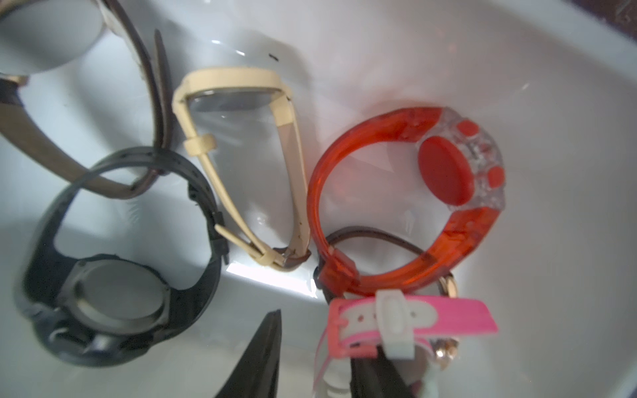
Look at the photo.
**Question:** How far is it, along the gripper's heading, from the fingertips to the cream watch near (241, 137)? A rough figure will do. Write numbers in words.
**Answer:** Four centimetres.

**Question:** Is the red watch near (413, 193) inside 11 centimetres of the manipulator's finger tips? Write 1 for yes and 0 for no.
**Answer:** 1

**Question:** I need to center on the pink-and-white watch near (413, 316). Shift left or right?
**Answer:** Right.

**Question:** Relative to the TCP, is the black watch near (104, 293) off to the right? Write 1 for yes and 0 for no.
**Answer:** 0

